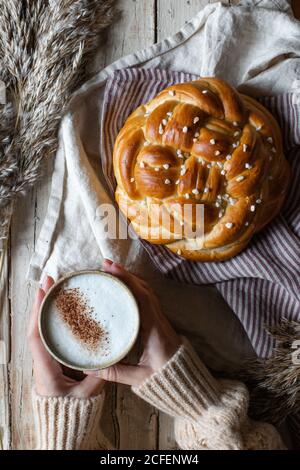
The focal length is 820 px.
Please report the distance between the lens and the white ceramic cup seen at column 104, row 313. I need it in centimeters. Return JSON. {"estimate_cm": 85.5}
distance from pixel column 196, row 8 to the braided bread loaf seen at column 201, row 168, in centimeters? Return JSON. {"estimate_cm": 23.6}
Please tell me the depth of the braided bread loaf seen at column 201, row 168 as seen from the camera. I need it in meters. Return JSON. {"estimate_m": 0.864}
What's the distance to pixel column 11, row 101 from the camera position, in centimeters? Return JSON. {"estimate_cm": 96.3}
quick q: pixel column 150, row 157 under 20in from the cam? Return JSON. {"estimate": false}
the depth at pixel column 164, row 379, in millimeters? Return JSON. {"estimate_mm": 918}
